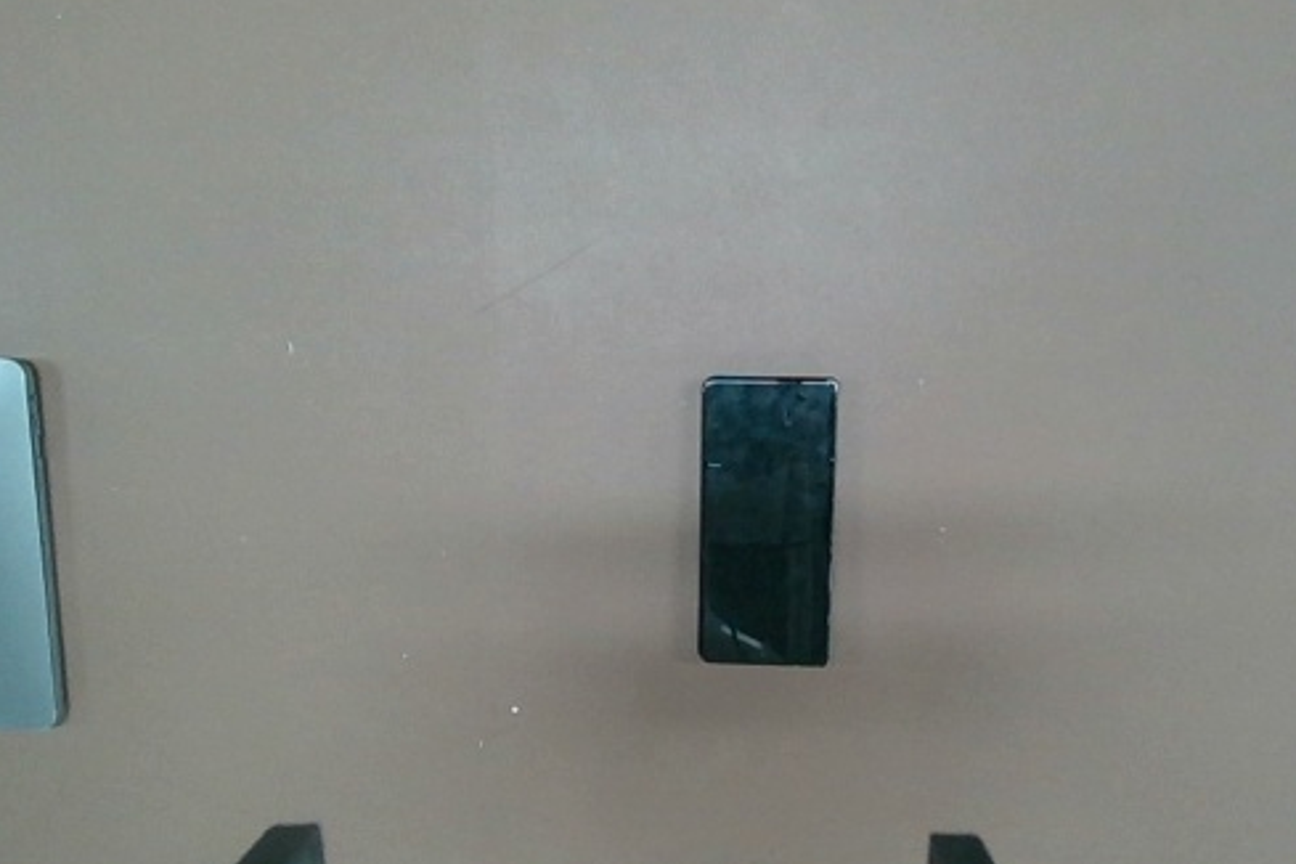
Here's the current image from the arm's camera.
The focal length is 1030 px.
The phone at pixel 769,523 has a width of 7.2 cm.
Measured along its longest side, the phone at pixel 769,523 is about 15.7 cm.
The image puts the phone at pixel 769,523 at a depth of 55.7 cm.
